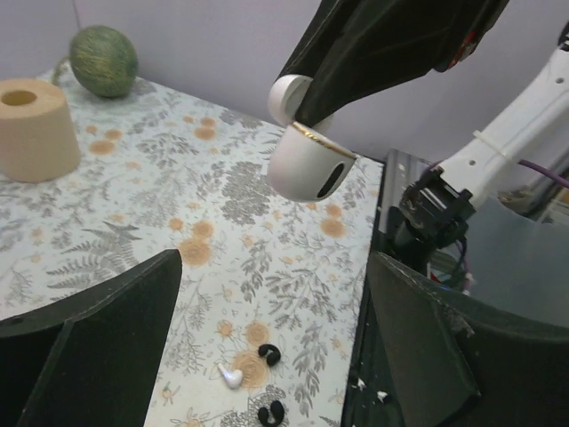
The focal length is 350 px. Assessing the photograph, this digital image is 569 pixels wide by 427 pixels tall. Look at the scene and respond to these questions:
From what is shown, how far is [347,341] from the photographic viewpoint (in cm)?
42.8

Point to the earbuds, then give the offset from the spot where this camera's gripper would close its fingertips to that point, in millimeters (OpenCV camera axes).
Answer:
(268, 353), offset (-8, 138, 247)

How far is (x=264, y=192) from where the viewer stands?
58.4 centimetres

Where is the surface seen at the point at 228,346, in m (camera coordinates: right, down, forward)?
(-0.056, 0.147, 0.394)

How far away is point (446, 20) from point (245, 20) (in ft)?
1.959

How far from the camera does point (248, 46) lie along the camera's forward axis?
69.1cm

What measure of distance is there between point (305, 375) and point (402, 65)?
337 millimetres

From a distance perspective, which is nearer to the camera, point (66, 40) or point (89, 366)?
point (89, 366)

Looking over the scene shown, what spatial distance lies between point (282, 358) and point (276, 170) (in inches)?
12.28

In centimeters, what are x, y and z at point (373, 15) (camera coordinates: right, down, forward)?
(3.8, -7.9, 13.6)

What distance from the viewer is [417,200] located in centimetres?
45.3

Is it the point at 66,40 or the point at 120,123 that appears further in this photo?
the point at 66,40

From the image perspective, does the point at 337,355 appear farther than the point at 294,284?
No

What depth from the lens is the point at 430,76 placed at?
63.6 centimetres

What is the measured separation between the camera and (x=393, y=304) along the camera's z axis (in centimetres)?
11.7

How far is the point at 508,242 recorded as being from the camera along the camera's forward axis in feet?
2.059

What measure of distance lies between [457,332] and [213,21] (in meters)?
0.747

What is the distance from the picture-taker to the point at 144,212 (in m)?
0.504
